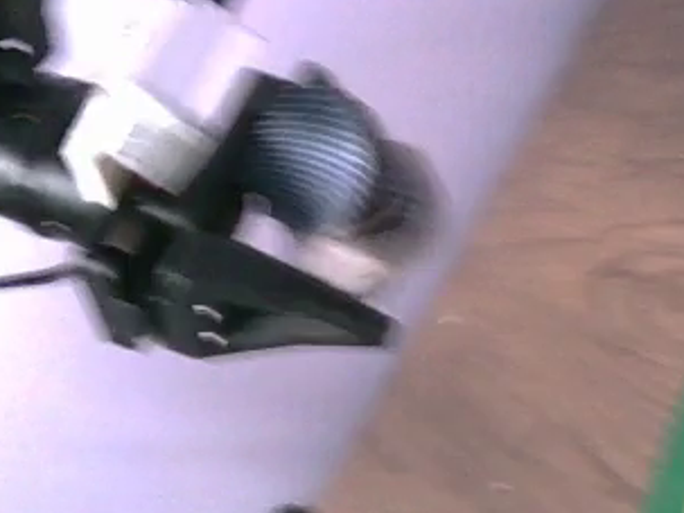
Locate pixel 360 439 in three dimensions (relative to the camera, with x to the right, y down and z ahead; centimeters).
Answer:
(1.6, 15.7, 74.7)

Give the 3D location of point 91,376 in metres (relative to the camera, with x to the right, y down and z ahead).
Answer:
(-0.212, 0.103, 0.770)

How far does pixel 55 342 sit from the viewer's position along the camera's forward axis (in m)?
0.758

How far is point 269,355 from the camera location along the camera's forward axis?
805 millimetres

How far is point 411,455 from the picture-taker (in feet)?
2.152

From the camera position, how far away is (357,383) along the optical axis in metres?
0.832

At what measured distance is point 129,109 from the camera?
245mm

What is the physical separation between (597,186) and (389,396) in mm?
251

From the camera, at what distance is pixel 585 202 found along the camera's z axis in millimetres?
612

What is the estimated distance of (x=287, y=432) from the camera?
2.704 ft

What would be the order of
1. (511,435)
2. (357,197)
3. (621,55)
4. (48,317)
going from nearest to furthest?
(357,197), (511,435), (621,55), (48,317)

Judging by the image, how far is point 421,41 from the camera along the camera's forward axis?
784 mm

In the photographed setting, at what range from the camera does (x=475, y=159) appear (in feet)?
2.679

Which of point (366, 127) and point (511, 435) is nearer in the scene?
point (366, 127)

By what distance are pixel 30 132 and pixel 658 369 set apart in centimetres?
33.2

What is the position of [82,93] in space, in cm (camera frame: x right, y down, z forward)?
(-8.8, -5.5, 31.7)

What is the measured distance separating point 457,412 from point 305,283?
14.28 inches

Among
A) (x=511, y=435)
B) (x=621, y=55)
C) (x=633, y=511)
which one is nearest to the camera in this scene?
(x=633, y=511)

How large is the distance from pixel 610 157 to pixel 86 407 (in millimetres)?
483

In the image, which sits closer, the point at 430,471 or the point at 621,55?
the point at 430,471

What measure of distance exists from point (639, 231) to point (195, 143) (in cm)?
36.7

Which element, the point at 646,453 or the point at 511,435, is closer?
the point at 646,453

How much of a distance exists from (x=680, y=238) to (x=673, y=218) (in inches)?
0.80
